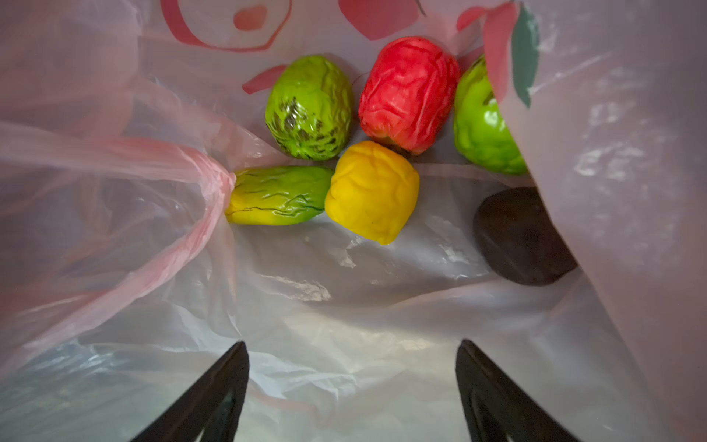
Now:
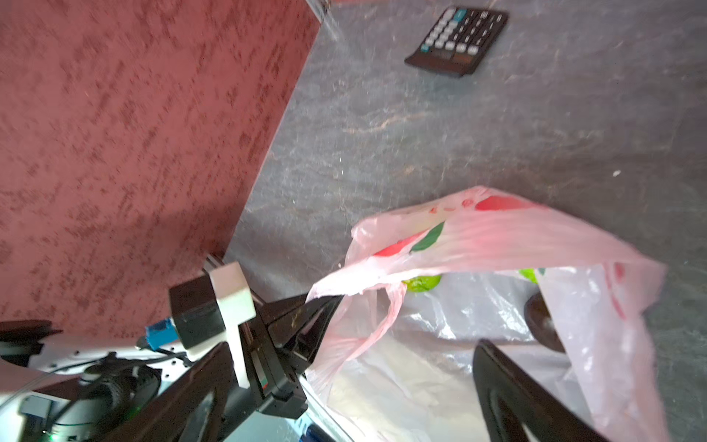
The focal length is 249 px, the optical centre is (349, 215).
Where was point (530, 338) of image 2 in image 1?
[485, 272]
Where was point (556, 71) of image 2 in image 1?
out of view
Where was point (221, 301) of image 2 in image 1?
moved
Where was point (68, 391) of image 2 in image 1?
out of view
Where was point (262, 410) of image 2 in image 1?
moved
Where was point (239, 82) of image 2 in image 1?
out of view
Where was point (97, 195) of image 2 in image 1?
out of view
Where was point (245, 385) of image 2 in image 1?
out of view
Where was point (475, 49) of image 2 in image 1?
out of view
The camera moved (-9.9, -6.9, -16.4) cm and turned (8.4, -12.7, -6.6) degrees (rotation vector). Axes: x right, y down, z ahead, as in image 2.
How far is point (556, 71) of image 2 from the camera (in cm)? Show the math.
Match in image 1: out of view, so can't triangulate
Depth ≈ 37.3 cm
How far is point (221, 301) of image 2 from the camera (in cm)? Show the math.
Match in image 1: it moved, so can't triangulate
Depth ≈ 15.4 cm
